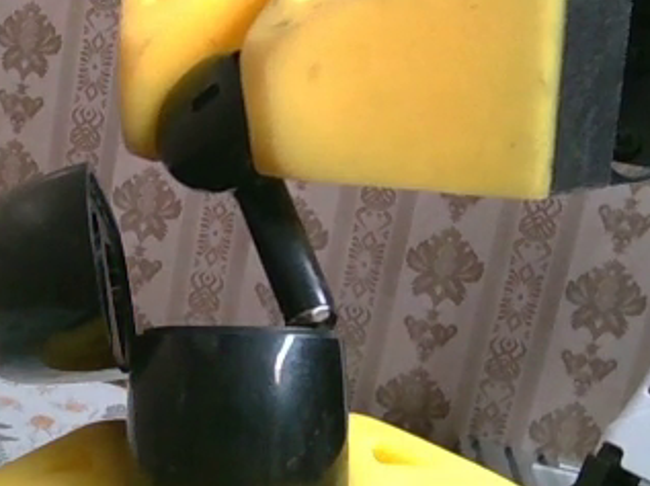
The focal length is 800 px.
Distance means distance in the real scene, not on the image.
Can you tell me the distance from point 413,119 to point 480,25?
1.2cm

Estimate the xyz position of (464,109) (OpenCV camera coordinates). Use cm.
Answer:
(1.5, -1.4, 8.7)

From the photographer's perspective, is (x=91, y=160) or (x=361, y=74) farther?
(x=91, y=160)

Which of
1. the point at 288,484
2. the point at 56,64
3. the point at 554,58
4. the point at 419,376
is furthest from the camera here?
the point at 419,376

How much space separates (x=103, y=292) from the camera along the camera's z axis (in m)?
0.068

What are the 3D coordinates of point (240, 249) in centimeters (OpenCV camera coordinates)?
(-8.0, 0.5, 75.4)

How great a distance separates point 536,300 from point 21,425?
0.457 m

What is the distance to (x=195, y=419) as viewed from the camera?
0.066m

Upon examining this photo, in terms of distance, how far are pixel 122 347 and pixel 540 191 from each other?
0.051 m

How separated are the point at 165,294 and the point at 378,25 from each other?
2.336 feet

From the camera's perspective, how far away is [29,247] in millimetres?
69

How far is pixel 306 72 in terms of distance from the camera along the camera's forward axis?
0.261ft

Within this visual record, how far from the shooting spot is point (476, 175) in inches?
3.60

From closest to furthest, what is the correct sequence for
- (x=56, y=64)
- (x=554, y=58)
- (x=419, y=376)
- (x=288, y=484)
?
1. (x=288, y=484)
2. (x=554, y=58)
3. (x=56, y=64)
4. (x=419, y=376)

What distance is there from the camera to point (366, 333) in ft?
2.512

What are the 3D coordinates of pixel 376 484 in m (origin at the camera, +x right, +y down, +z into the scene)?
(0.004, 0.022, 0.075)

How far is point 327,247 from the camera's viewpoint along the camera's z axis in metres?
0.749

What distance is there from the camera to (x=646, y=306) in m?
0.749

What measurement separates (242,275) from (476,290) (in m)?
0.213

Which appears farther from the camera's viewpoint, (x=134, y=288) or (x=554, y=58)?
(x=134, y=288)

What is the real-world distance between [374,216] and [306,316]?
25.73 inches

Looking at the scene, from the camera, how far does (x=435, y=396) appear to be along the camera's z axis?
0.777 metres
